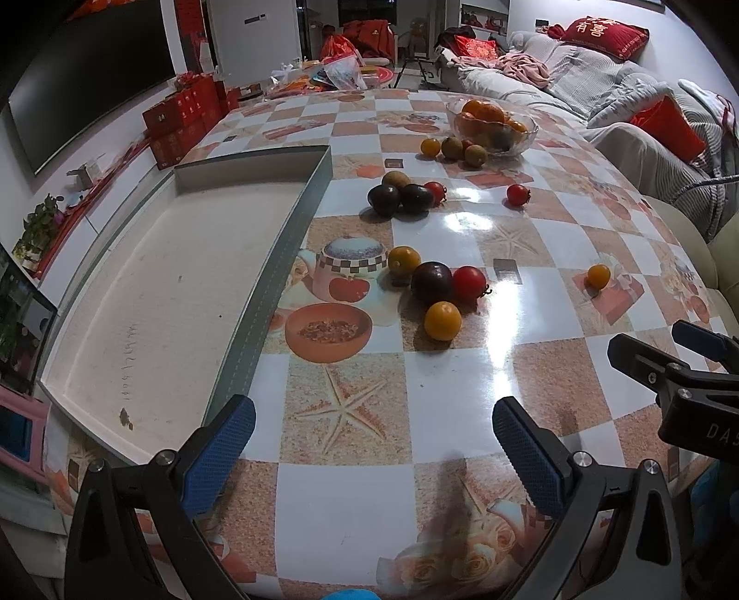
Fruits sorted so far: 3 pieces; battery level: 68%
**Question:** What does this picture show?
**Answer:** A robot gripper is over a table with a checkered, printed cover, where small red, yellow and dark fruits lie near an empty shallow tray and a clear bowl, with a sofa in the background.

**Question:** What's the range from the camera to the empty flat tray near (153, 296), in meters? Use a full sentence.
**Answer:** Relative to the camera, the empty flat tray near (153, 296) sits at a depth of 0.181 m.

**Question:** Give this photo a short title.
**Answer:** Small fruits on a checkered table

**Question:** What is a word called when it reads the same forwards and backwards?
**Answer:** It is called a palindrome.

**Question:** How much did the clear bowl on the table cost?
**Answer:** I can't tell the bowl's price from a photo.

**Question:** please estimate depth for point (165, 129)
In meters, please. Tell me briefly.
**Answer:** Looking through the camera, point (165, 129) is about 1.366 m away.

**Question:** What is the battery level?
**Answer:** 68%

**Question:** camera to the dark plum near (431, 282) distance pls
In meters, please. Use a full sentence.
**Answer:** From where the picture was taken, the dark plum near (431, 282) is about 0.164 m away.

